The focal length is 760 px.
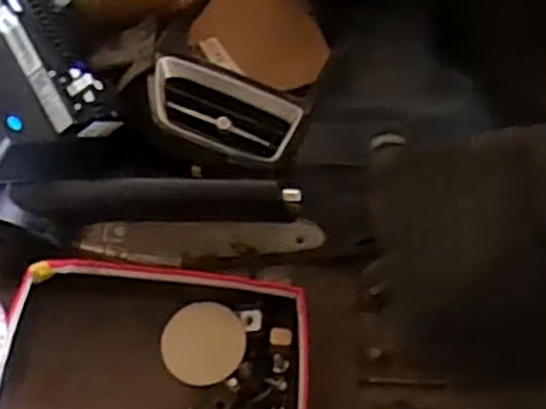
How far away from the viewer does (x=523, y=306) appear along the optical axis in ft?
1.685

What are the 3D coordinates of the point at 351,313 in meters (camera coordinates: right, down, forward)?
(0.062, 0.087, 0.609)

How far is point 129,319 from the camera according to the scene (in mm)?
589

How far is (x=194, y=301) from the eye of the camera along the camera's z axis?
0.592m

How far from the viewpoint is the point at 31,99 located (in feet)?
1.842

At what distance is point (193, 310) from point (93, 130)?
0.164m

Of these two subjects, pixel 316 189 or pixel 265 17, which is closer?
pixel 316 189

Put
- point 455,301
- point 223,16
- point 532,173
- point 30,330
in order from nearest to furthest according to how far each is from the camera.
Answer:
point 532,173 → point 455,301 → point 30,330 → point 223,16

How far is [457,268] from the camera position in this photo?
50.1 centimetres

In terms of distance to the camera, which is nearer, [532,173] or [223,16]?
[532,173]

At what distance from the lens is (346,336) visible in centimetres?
60.1

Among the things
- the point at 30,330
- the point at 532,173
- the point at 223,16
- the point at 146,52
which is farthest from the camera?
the point at 223,16

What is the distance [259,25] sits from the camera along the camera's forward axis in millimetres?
829

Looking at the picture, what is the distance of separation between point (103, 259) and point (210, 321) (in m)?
0.100

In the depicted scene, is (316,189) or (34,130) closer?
(34,130)

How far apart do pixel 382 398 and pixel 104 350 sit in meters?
0.214

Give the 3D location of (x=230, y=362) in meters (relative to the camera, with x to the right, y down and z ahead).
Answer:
(-0.032, 0.118, 0.571)

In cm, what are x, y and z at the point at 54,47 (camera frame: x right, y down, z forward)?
(-16.7, -12.1, 58.6)

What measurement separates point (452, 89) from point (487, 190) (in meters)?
0.373

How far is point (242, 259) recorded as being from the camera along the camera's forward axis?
63.6cm

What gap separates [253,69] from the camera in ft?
2.656

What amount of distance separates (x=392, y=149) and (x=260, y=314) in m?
0.160

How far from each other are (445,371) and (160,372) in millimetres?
211
